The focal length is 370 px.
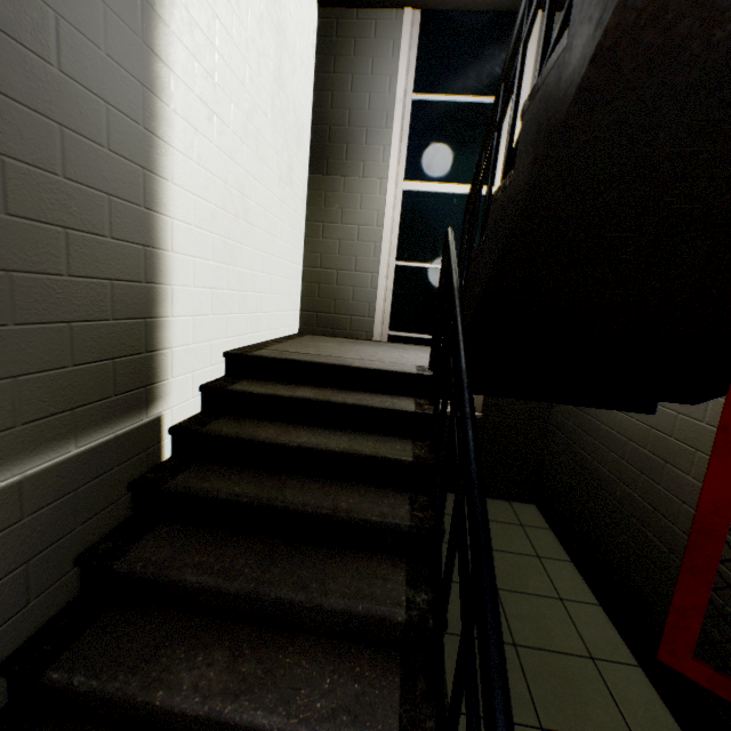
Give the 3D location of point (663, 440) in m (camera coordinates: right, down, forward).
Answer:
(1.97, 0.49, 2.41)

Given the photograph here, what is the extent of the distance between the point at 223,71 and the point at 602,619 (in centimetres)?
454

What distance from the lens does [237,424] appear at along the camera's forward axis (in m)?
2.16

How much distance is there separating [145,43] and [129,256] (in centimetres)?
90

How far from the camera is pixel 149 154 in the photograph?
1654mm

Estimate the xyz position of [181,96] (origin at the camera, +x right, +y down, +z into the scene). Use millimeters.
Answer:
(-921, -1343, 1825)

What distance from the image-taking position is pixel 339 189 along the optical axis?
13.2 feet

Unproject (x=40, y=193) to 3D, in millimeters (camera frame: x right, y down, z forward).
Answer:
(-1064, -563, 1196)

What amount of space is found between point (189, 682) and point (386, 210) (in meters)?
3.98

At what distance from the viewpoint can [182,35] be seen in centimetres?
179

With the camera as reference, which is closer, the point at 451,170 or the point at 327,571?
the point at 327,571

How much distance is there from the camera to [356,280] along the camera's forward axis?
4164 millimetres

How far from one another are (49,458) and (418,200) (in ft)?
13.0

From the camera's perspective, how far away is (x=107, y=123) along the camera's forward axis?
142 centimetres

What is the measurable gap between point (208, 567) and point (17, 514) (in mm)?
678

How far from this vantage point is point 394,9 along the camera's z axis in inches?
145

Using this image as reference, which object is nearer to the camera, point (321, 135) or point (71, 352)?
point (71, 352)

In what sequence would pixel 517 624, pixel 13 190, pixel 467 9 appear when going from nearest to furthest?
pixel 13 190
pixel 517 624
pixel 467 9

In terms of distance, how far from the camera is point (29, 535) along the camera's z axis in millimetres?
1285

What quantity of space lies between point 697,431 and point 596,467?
111 centimetres

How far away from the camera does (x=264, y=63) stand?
8.84 ft

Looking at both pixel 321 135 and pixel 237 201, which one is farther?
pixel 321 135

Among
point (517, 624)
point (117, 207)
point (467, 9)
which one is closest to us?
point (117, 207)
